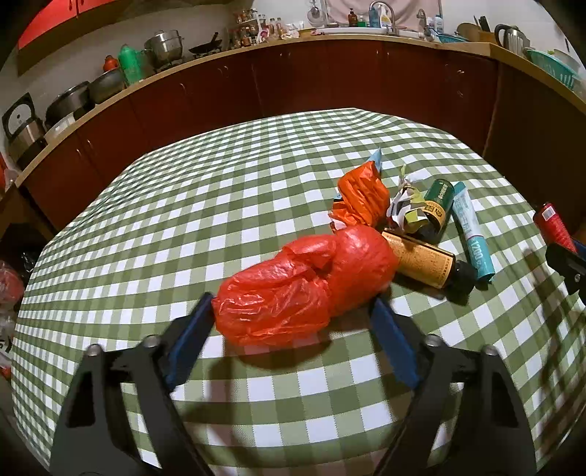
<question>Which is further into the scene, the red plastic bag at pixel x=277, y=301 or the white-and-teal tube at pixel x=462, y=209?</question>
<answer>The white-and-teal tube</answer>
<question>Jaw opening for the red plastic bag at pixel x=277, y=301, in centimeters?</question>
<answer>4.4 centimeters</answer>
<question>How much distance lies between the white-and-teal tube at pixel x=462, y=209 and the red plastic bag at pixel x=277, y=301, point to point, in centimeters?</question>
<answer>15.7 centimeters</answer>
